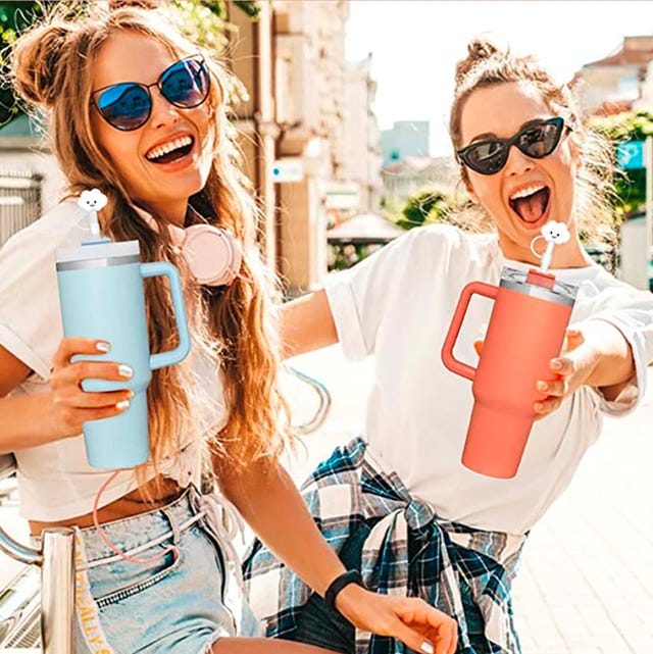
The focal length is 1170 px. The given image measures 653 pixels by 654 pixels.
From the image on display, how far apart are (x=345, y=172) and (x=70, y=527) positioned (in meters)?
78.5

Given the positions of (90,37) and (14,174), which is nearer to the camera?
(90,37)

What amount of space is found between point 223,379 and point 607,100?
1419 millimetres

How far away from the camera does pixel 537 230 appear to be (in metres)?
1.87

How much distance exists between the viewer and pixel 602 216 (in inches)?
87.0

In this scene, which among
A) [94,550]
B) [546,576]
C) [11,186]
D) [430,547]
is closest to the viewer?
[94,550]

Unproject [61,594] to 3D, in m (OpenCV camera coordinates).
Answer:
(-0.34, 0.35, 1.51)

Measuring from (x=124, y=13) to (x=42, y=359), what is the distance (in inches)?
22.2

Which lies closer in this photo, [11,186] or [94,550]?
[94,550]

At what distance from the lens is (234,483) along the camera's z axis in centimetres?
196

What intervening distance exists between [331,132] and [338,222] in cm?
561

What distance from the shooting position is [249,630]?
1914mm

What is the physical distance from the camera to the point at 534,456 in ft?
6.38

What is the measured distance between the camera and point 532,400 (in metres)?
1.41

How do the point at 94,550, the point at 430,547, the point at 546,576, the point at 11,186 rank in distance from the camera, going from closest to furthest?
1. the point at 94,550
2. the point at 430,547
3. the point at 546,576
4. the point at 11,186

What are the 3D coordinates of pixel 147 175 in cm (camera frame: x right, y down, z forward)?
(-26, -22, 170)

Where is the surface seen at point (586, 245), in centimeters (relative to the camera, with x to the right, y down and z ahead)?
(53, -17, 237)

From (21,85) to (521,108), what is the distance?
80 centimetres

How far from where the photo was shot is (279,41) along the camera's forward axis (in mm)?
36625

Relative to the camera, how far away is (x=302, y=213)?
35.9 meters

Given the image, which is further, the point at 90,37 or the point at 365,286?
the point at 365,286

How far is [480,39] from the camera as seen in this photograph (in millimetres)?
2096

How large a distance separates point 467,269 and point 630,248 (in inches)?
642
